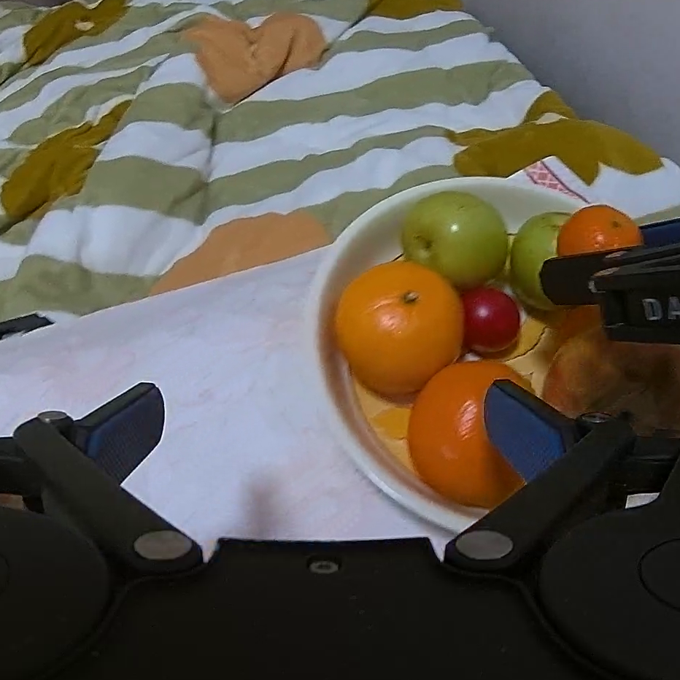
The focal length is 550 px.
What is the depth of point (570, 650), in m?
0.042
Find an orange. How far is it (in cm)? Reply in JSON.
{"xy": [396, 318], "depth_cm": 22.6}
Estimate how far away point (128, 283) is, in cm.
52.5
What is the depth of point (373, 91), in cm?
73.4
